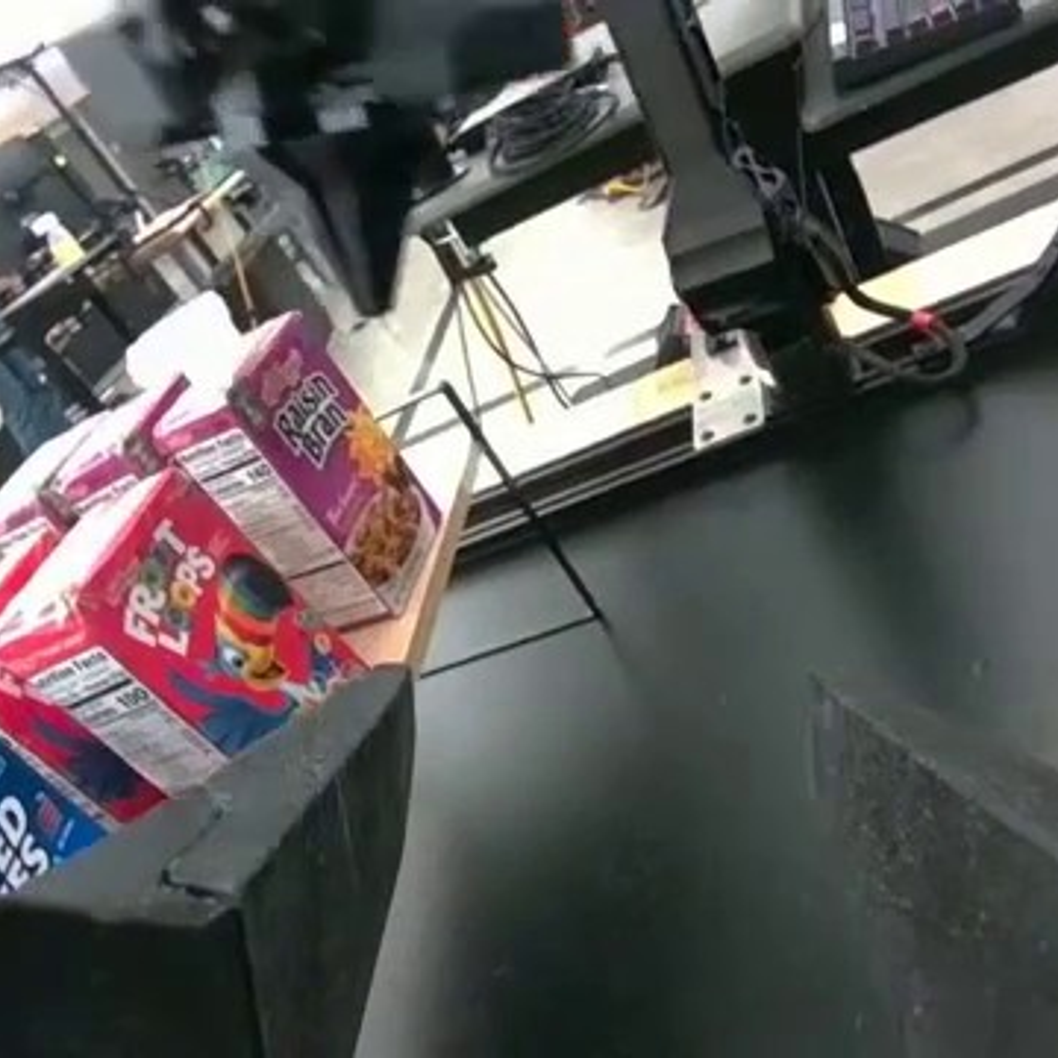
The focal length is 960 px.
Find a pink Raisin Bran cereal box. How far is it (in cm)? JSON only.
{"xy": [283, 445], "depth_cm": 37.7}
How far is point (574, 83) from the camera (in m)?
1.018
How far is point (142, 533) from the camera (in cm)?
29.9
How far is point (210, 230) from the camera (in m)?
4.331
